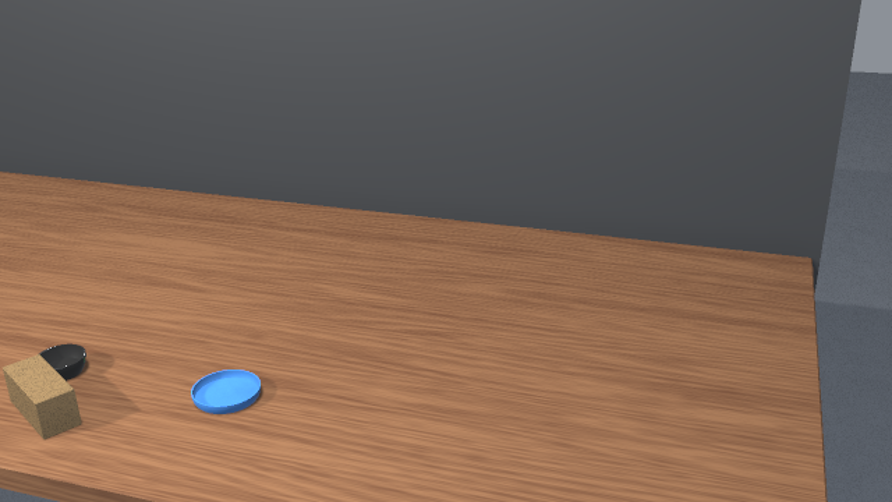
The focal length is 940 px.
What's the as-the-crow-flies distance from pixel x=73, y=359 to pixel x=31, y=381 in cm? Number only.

11

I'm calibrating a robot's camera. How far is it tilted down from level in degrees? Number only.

25

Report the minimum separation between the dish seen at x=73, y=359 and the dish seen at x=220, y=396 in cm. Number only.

14

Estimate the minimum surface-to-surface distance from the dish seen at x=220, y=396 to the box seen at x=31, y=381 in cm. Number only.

11

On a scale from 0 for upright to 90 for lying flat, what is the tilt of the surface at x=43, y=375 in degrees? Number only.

90

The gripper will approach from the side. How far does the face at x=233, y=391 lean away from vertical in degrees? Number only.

90

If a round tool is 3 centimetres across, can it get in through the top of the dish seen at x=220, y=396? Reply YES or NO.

YES

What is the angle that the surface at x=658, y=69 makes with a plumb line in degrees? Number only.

0

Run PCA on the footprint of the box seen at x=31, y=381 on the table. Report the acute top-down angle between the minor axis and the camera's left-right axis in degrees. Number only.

41

